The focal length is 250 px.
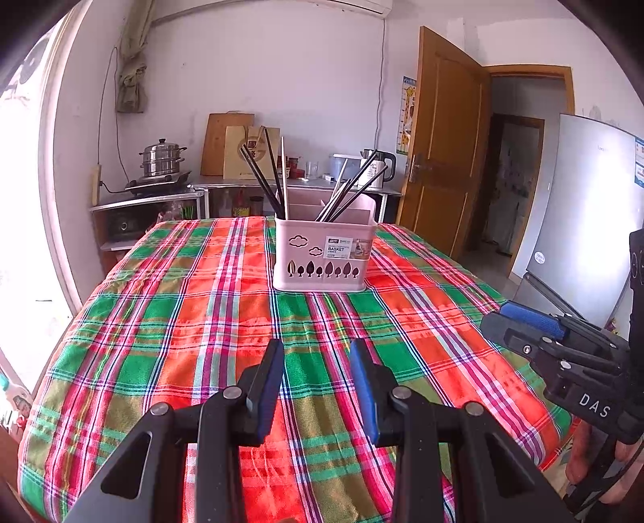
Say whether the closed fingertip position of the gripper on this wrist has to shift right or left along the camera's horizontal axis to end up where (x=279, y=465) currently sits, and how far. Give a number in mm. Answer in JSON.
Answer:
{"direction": "left", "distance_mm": 30}

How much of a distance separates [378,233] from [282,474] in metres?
0.627

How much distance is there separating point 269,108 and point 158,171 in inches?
32.54

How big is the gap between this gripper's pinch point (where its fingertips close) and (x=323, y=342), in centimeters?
16.0

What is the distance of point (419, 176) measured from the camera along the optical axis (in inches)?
53.72

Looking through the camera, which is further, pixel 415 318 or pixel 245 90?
pixel 245 90

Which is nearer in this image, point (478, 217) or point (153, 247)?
point (153, 247)

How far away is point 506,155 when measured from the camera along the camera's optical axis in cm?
243.4

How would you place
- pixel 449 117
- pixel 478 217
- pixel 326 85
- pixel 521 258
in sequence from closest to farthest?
1. pixel 449 117
2. pixel 326 85
3. pixel 521 258
4. pixel 478 217

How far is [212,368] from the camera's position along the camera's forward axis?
0.227 meters

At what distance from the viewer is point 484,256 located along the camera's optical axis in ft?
9.414

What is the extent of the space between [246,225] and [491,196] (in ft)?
11.547

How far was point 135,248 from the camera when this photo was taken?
17.33 inches

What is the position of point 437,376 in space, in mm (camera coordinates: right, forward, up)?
(136, 247, -109)

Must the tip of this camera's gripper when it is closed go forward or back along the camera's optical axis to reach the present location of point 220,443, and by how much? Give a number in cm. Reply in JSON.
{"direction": "back", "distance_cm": 7.6}

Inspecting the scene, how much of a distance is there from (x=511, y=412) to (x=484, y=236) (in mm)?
3663

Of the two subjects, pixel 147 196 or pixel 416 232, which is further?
pixel 416 232

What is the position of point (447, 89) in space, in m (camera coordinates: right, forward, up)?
(0.843, 1.085, 1.267)

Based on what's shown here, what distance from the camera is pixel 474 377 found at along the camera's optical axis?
0.797ft

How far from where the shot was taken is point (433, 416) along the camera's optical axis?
0.211 ft

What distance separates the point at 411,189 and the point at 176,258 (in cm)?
140.4

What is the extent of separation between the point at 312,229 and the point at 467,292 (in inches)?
12.82

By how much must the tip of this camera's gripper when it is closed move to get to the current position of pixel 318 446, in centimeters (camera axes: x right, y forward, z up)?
(0.0, 4.2, -10.2)

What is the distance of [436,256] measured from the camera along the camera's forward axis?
57.0cm

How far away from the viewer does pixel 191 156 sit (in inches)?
53.28

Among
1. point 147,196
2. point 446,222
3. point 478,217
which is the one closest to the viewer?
point 147,196

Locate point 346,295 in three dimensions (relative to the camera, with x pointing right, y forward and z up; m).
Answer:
(0.042, 0.378, -0.020)
